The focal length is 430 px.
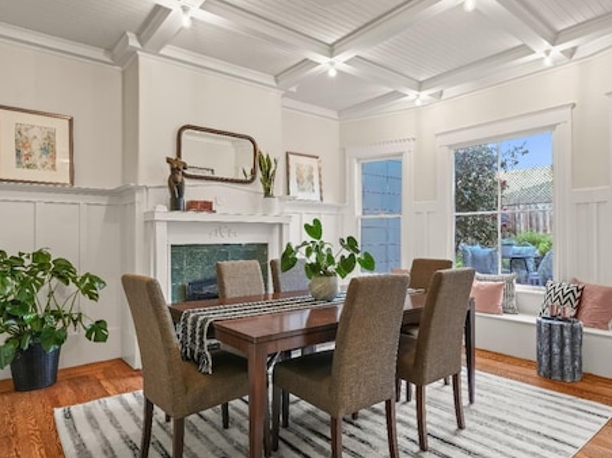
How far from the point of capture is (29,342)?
3.13 meters

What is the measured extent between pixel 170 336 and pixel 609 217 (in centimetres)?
370

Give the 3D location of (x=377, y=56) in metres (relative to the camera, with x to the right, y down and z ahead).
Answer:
(0.68, -1.63, 4.05)

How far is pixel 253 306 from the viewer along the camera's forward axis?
8.42ft

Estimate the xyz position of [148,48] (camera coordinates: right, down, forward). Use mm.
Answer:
(-1322, -1523, 3664)

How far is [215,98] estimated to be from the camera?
427 cm

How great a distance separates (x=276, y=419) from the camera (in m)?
2.27

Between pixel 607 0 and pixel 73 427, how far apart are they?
457cm

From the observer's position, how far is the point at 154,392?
206 cm

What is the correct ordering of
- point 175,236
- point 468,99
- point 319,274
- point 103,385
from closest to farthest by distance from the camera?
point 319,274 → point 103,385 → point 175,236 → point 468,99

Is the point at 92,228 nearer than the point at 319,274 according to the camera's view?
No

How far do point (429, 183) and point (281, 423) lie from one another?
3432 mm

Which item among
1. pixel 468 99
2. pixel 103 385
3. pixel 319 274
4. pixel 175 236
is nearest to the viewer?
pixel 319 274

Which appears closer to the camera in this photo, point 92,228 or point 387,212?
point 92,228

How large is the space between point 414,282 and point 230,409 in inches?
67.8

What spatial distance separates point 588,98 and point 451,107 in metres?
1.41

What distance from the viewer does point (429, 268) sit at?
345 cm

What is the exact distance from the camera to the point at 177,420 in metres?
1.90

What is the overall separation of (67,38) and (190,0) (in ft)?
4.72

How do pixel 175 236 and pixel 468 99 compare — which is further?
pixel 468 99

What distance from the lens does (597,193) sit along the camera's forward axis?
3.72m

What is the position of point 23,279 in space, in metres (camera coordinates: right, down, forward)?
(-2.06, 0.37, 3.18)

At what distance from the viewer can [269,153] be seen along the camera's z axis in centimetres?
467
